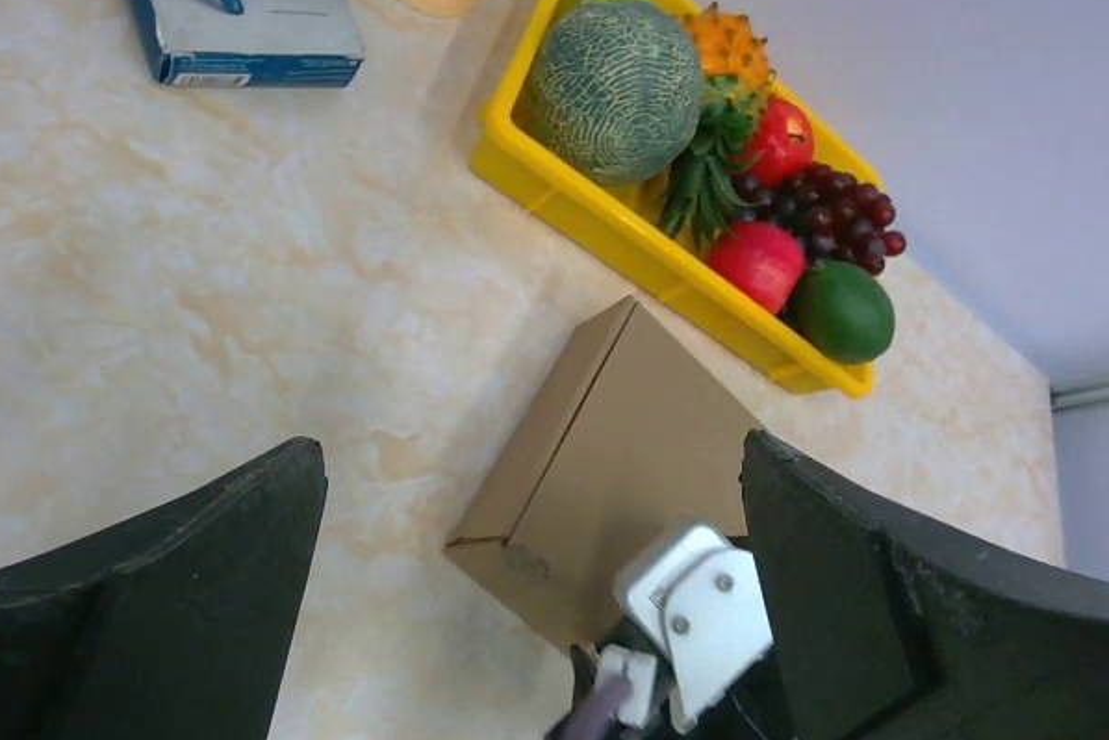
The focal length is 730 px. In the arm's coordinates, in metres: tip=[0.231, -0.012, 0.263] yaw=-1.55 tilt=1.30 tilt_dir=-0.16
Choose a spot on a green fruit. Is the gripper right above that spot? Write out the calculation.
Green fruit: at (842, 312)
Going straight down, the gripper lands at: (244, 559)
Error right in the picture ≈ 0.364 m
Error up in the picture ≈ 0.184 m
Picture right, in the arm's axes = (cos(yaw), sin(yaw)) = (cos(-1.55), sin(-1.55)) = (0.021, -1.000)
Picture up, in the arm's axes = (-sin(yaw), cos(yaw)) = (1.000, 0.021)
Move = error right × picture right + error up × picture up = 0.364 × (0.021, -1.000) + 0.184 × (1.000, 0.021) = (0.192, -0.360) m
New position = tip + move = (0.231, -0.012) + (0.192, -0.360) = (0.423, -0.372) m
Length of the move = √(0.192² + (-0.360)²) = 0.408 m
Lined up (within 0.02 m)? 0.408 ≥ 0.02, so no
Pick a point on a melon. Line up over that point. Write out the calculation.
Melon: at (616, 80)
Going straight down, the gripper lands at: (244, 559)
Error right in the picture ≈ 0.152 m
Error up in the picture ≈ 0.280 m
Picture right, in the arm's axes = (cos(yaw), sin(yaw)) = (cos(-1.55), sin(-1.55)) = (0.021, -1.000)
Picture up, in the arm's axes = (-sin(yaw), cos(yaw)) = (1.000, 0.021)
Move = error right × picture right + error up × picture up = 0.152 × (0.021, -1.000) + 0.280 × (1.000, 0.021) = (0.283, -0.146) m
New position = tip + move = (0.231, -0.012) + (0.283, -0.146) = (0.514, -0.158) m
Length of the move = √(0.283² + (-0.146)²) = 0.318 m
Already lined up (within 0.02 m)? 0.318 ≥ 0.02, so no
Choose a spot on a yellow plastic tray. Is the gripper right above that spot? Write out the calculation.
Yellow plastic tray: at (612, 223)
Going straight down, the gripper lands at: (244, 559)
Error right in the picture ≈ 0.188 m
Error up in the picture ≈ 0.219 m
Picture right, in the arm's axes = (cos(yaw), sin(yaw)) = (cos(-1.55), sin(-1.55)) = (0.021, -1.000)
Picture up, in the arm's axes = (-sin(yaw), cos(yaw)) = (1.000, 0.021)
Move = error right × picture right + error up × picture up = 0.188 × (0.021, -1.000) + 0.219 × (1.000, 0.021) = (0.223, -0.183) m
New position = tip + move = (0.231, -0.012) + (0.223, -0.183) = (0.454, -0.195) m
Length of the move = √(0.223² + (-0.183)²) = 0.288 m
Lined up (within 0.02 m)? 0.288 ≥ 0.02, so no
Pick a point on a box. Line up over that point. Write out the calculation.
Box: at (624, 449)
Going straight down, the gripper lands at: (244, 559)
Error right in the picture ≈ 0.186 m
Error up in the picture ≈ 0.067 m
Picture right, in the arm's axes = (cos(yaw), sin(yaw)) = (cos(-1.55), sin(-1.55)) = (0.021, -1.000)
Picture up, in the arm's axes = (-sin(yaw), cos(yaw)) = (1.000, 0.021)
Move = error right × picture right + error up × picture up = 0.186 × (0.021, -1.000) + 0.067 × (1.000, 0.021) = (0.071, -0.185) m
New position = tip + move = (0.231, -0.012) + (0.071, -0.185) = (0.302, -0.197) m
Length of the move = √(0.071² + (-0.185)²) = 0.198 m
Already lined up (within 0.02 m)? 0.198 ≥ 0.02, so no
